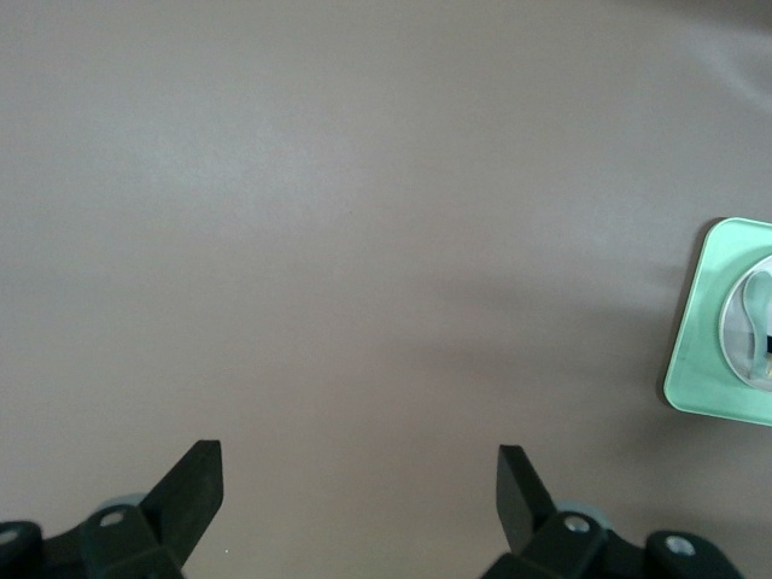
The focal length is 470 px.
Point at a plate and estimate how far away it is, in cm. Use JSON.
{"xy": [738, 315], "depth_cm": 61.2}
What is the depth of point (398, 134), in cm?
58.5
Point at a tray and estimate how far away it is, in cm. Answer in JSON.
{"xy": [700, 350], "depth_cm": 62.3}
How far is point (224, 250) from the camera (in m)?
0.601
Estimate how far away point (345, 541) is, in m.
0.659
